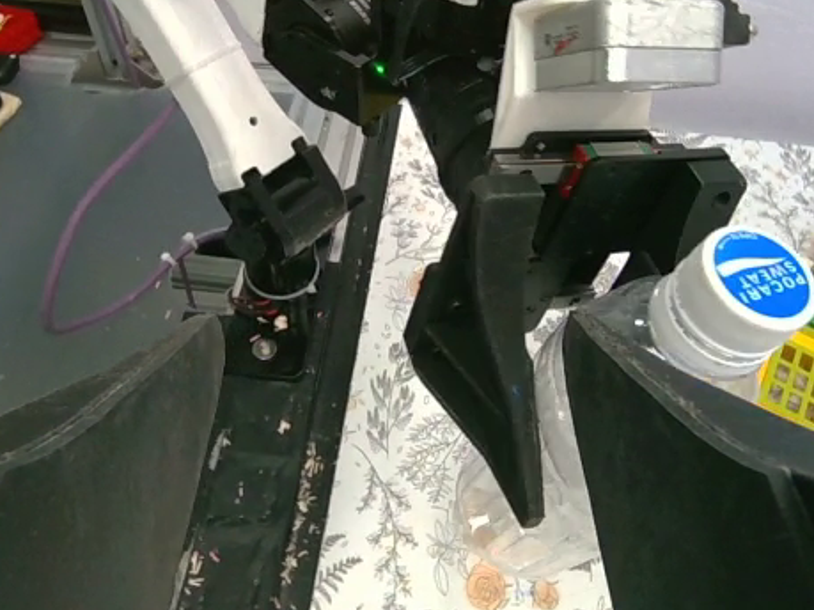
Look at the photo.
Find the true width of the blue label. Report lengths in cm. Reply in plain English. About 2.4cm, judging by the image.
